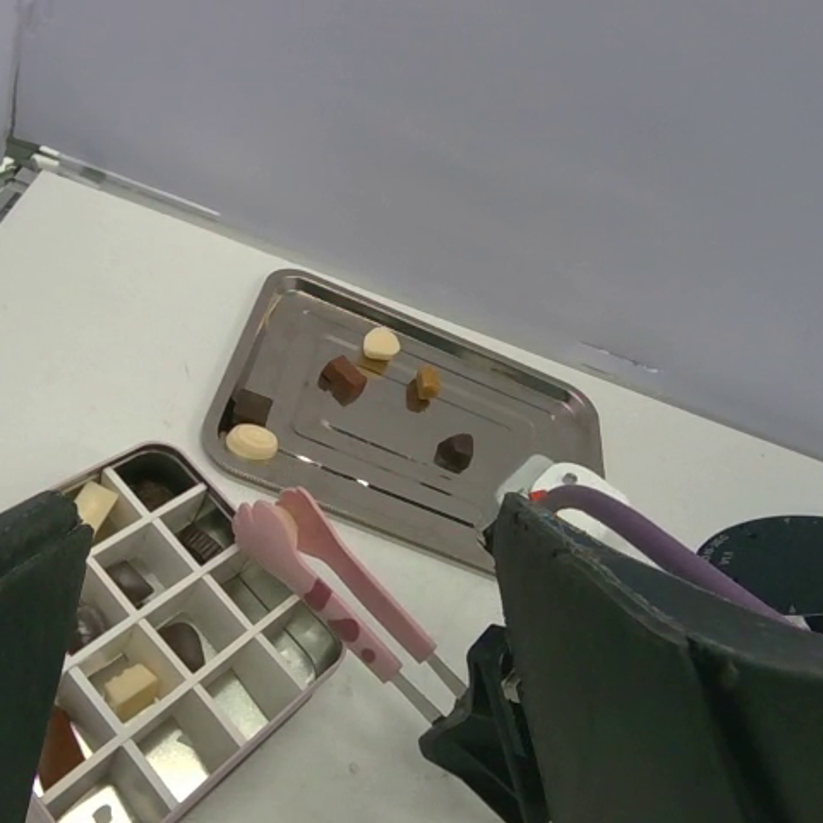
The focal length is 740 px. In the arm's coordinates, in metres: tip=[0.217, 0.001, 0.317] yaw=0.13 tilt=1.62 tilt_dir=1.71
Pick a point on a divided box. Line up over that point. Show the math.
Divided box: at (168, 592)
Going straight down, the gripper lands: below the image
Gap right in the image ≈ 0.013 m
Gap up in the image ≈ 0.118 m
Image right, in the arm's axes = (cos(yaw), sin(yaw)) = (cos(0.13), sin(0.13)) = (0.992, 0.130)
Image up, in the arm's axes = (-sin(yaw), cos(yaw)) = (-0.130, 0.992)
Move = gap right × image right + gap up × image up = 0.013 × (0.992, 0.130) + 0.118 × (-0.130, 0.992) = (-0.002, 0.119) m
Target = tip + move = (0.217, 0.001) + (-0.002, 0.119) = (0.215, 0.120) m
Length of the move = √((-0.002)² + 0.119²) = 0.119 m
Already lined up (within 0.02 m)? 0.119 ≥ 0.02, so no
